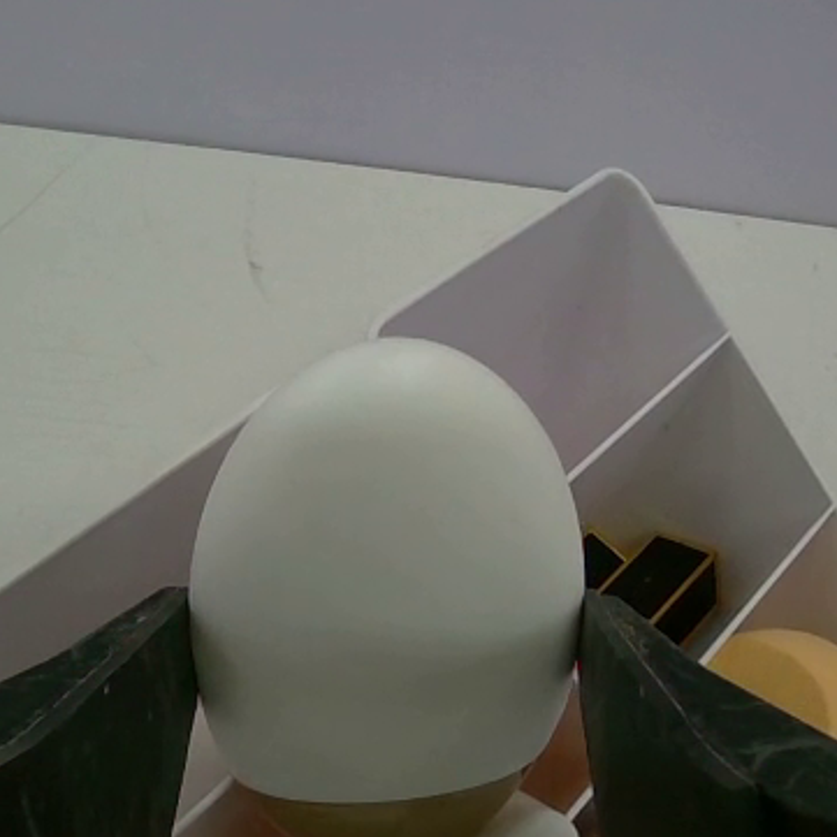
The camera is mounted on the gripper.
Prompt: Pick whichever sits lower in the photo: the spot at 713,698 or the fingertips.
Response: the spot at 713,698

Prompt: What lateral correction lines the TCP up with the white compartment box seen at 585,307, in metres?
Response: 0.050 metres right

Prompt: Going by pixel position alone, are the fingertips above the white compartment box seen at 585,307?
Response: no

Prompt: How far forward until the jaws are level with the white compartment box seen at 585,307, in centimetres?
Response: roughly 12.1 centimetres

